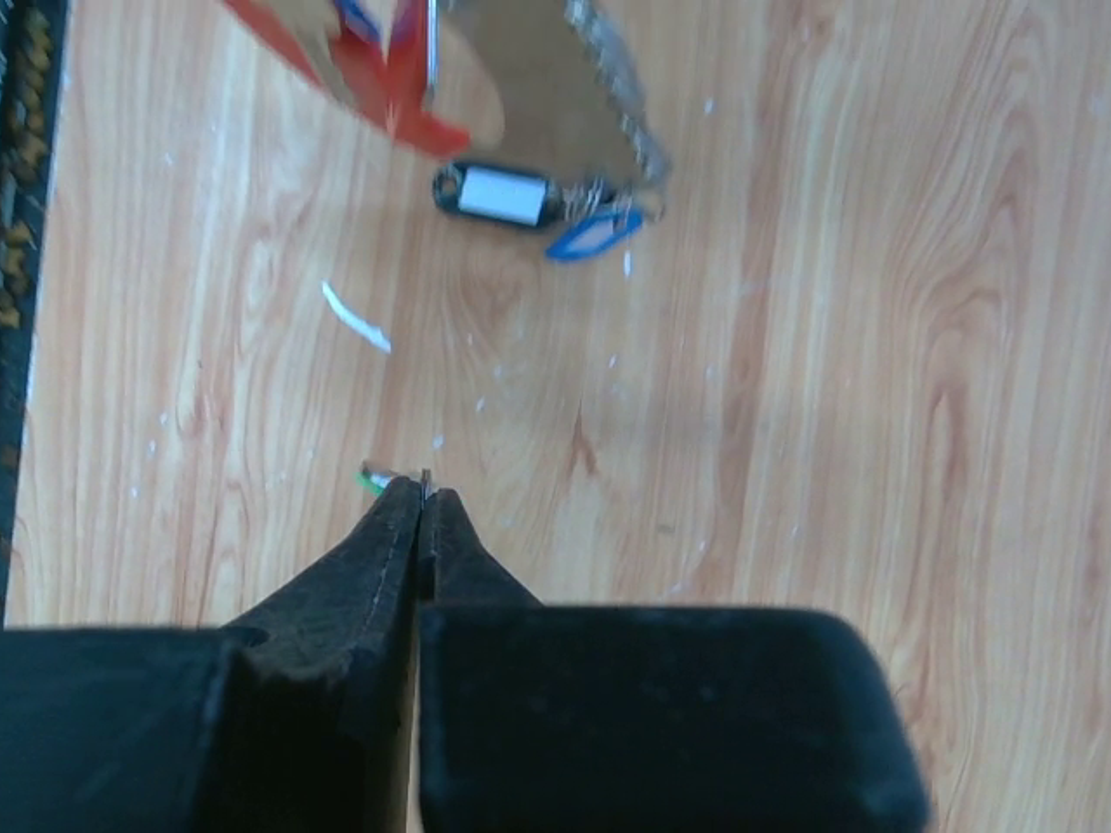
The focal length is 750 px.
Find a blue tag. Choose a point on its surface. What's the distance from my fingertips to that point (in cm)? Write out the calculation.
Where the fingertips would meet: pixel (422, 502), depth ≈ 14.9 cm
Blue tag: pixel (610, 226), depth ≈ 28.6 cm
Forward = object depth - fingertip depth = 28.6 - 14.9 = 13.7 cm
Right of the fingertips ≈ 6.7 cm
Down from the fingertips ≈ -8.9 cm
Total distance = sqrt(forward^2 + right^2 + down^2) = sqrt(13.7^2 + 6.7^2 + (-8.9)^2) = 17.7 cm
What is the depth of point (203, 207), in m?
0.27
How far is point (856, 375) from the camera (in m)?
0.30
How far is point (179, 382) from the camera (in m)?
0.27
